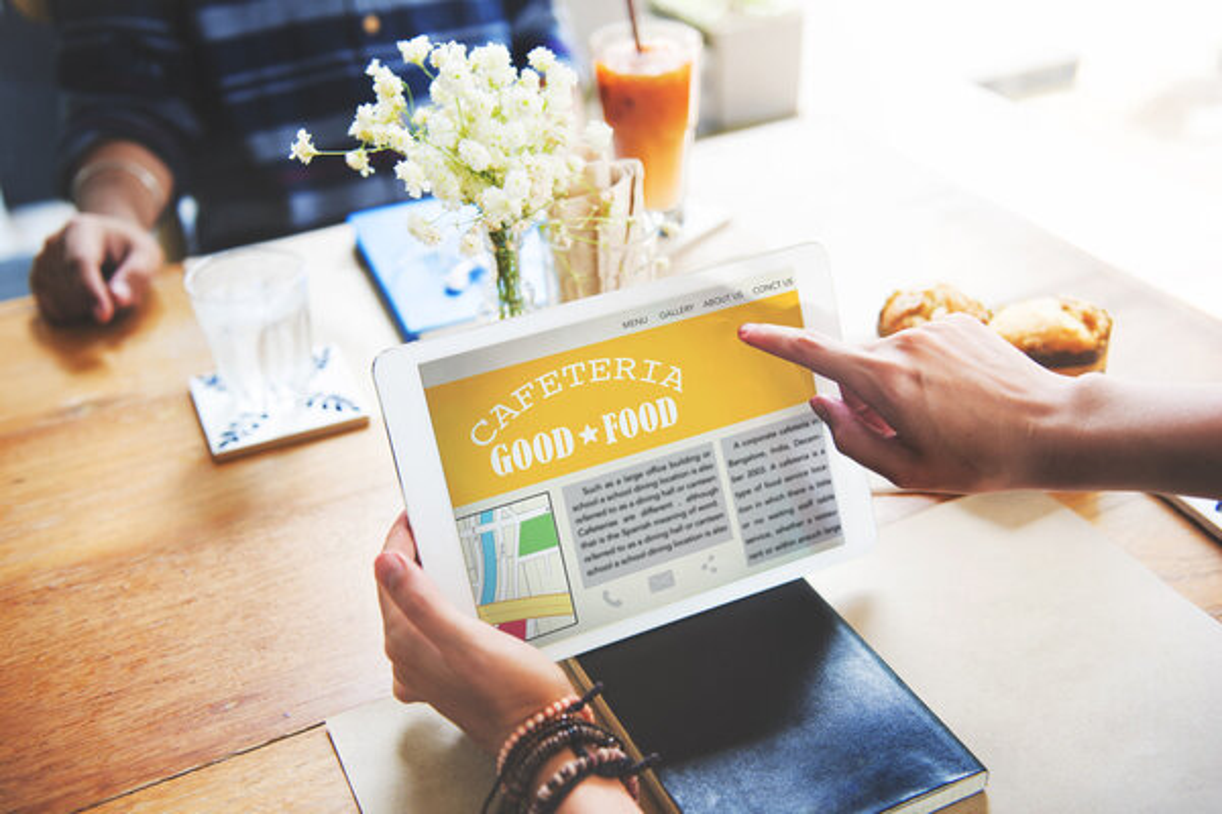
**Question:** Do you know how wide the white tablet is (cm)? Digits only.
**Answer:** 20.1

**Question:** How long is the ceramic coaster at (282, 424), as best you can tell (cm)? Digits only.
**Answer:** 9.2

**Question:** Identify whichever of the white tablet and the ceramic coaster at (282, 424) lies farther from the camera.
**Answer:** ceramic coaster

